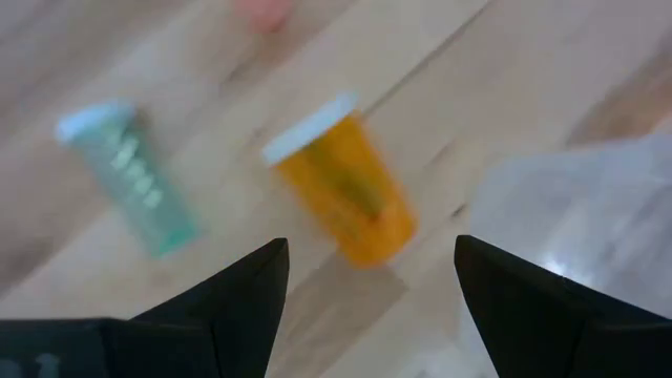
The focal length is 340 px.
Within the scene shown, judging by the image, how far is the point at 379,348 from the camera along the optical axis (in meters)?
0.189

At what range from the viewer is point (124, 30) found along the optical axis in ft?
0.486

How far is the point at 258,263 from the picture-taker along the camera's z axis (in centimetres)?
8.5

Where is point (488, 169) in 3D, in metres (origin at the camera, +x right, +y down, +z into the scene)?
(0.086, -0.013, 0.195)

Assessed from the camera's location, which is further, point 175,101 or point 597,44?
point 597,44

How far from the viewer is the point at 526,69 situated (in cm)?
19.6

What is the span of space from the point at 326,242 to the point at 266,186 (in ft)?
0.138

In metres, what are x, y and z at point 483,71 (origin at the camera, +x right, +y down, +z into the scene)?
(0.081, -0.068, 0.190)

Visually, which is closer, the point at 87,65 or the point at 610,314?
the point at 610,314

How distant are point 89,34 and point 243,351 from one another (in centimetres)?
15.3

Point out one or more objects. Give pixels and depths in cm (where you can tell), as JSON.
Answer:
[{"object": "amber bottle", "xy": [343, 179]}, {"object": "greenish bottle", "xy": [129, 177], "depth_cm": 15.0}]

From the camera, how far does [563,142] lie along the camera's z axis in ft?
0.675

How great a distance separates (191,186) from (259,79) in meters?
0.060

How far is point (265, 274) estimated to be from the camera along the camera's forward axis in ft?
0.271

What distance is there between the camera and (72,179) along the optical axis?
5.84 inches

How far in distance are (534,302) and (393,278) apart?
12.2 cm

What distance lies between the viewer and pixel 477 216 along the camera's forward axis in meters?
0.196

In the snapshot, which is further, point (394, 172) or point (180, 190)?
point (394, 172)
